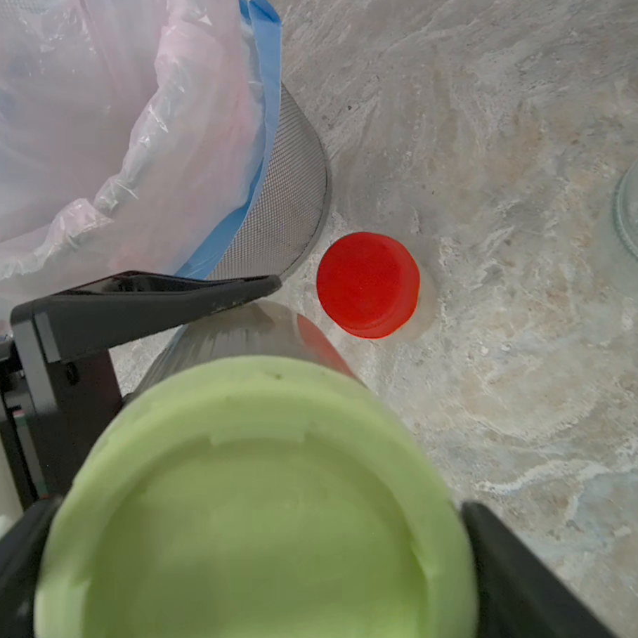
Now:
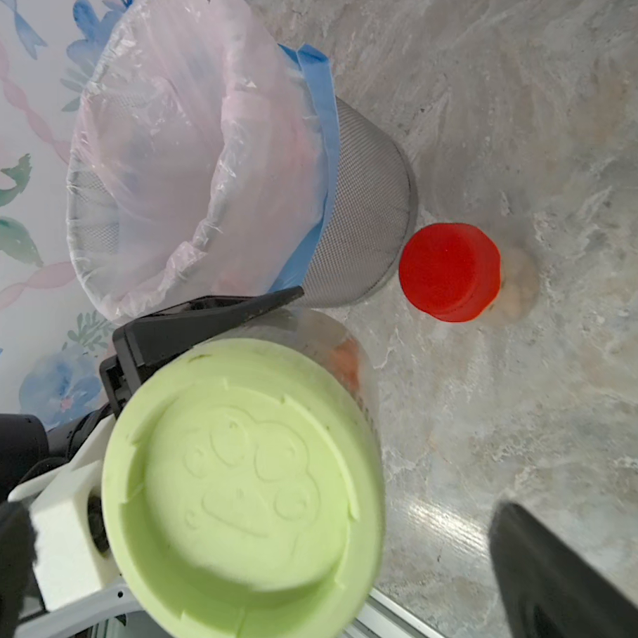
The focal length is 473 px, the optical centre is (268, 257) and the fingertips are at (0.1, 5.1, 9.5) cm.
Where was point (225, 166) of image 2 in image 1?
[156, 114]
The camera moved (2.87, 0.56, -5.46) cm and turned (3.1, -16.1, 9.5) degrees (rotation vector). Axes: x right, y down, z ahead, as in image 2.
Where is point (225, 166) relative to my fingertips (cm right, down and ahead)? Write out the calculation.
Same point in image 1: (156, 114)
Lens distortion: small
With the camera's turn undone = (156, 114) rotated by (-3.1, 16.1, -9.5) degrees = (272, 154)
Parallax in x = 272 - 225 = 47 px
Pixels from centre = 272 - 268 = 4 px
Depth = (focal length * move right - pixels from centre * move ahead) / parallax = (473 * 2.87 - 4 * (-5.46)) / 47 = (1357.51 - (-21.84)) / 47 = 1379.35 / 47 = 29.3 cm
Right of the camera ~ -2.6 cm
Down from the camera ~ -5.3 cm
Offset = (right, down, depth) - fingertips = (-2.6, -5.3, 29.3) - (0.1, 5.1, 9.5) = (-2.7, -10.4, 19.8) cm
Would the fingertips close on that exact spot? no
